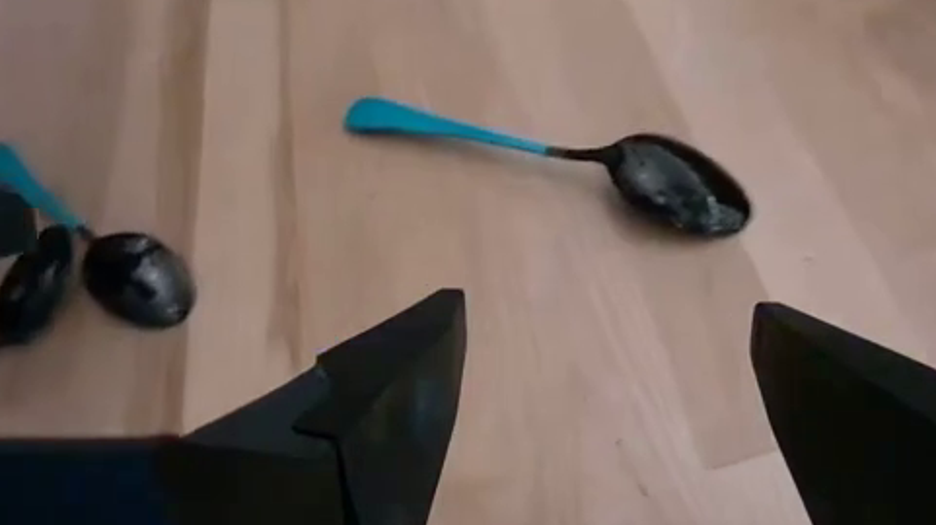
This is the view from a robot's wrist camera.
Would a right-to-left scan of this photo reach the spoon at (x=676, y=187) before the light-blue handle at (x=378, y=113)?
yes
If the light-blue handle at (x=378, y=113) drifted to the right in the image and the spoon at (x=676, y=187) didn't move, would the two get closer horizontally?
yes
